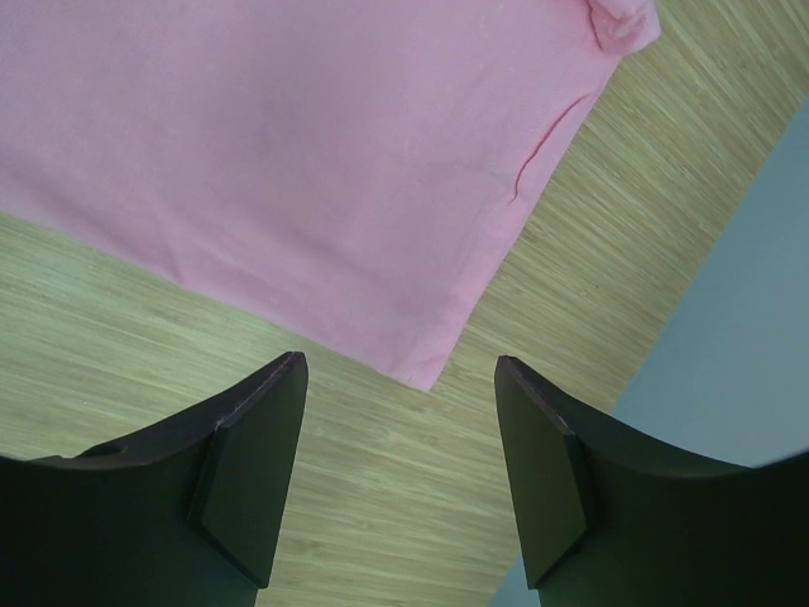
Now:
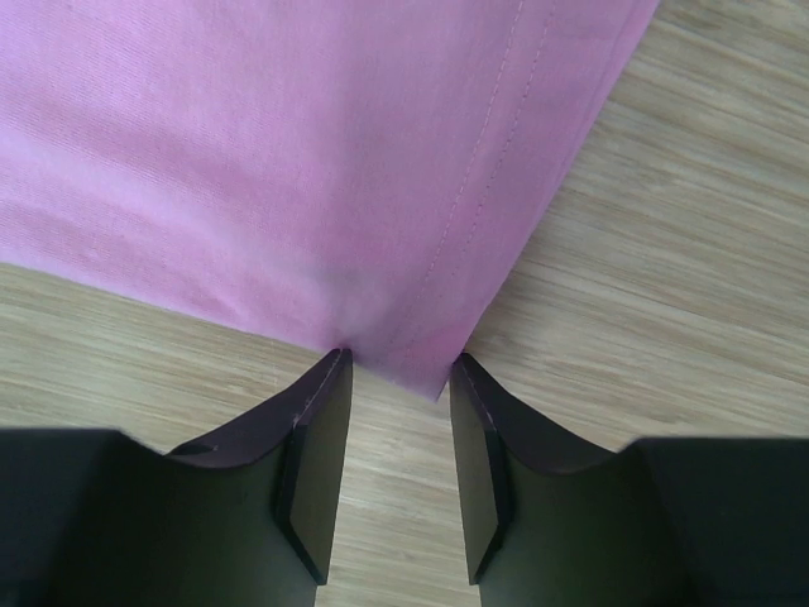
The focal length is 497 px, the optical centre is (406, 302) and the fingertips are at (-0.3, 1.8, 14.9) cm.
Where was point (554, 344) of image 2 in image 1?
[471, 366]
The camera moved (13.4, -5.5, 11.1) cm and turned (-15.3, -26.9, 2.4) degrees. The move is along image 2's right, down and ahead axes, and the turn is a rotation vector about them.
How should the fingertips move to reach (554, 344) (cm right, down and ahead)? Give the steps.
Same point in image 1: (471, 366)
Lens distortion: small
With the camera's turn undone = (471, 366) rotated by (15.3, 26.9, -2.4) degrees = (748, 220)
Parallax in x = 748 - 554 = 194 px
Pixels from centre = 748 - 406 = 342 px
Depth = (focal length * move right - pixels from centre * move ahead) / parallax = (497 * 13.4 - 342 * 11.1) / 194 = (6659.8 - 3796.2) / 194 = 2863.6 / 194 = 14.8 cm
Right of the camera = (x - centre x) * depth / focal length = (554 - 406) * 14.8 / 497 = 4.4 cm
Down from the camera = (y - centre y) * depth / focal length = (344 - 302) * 14.8 / 497 = 1.3 cm
From the fingertips = (right, down, depth) - fingertips = (4.4, 1.3, 14.8) - (-0.3, 1.8, 14.9) = (4.7, -0.5, -0.1) cm
If I closed now, would that point be between the fingertips? maybe
